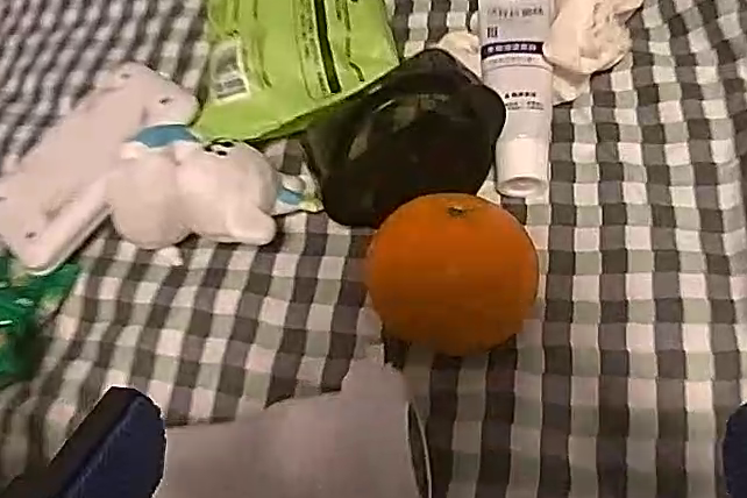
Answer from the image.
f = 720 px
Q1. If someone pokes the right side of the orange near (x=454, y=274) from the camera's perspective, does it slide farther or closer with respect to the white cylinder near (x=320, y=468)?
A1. Closer.

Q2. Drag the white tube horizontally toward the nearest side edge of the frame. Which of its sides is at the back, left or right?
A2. Left.

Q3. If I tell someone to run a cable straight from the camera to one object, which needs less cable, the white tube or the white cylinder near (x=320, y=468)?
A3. The white cylinder.

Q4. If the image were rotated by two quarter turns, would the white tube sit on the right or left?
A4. Left.

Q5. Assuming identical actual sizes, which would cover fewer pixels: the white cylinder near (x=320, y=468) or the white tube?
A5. The white tube.

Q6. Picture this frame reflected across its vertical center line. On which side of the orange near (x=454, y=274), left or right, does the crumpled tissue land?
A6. Left.

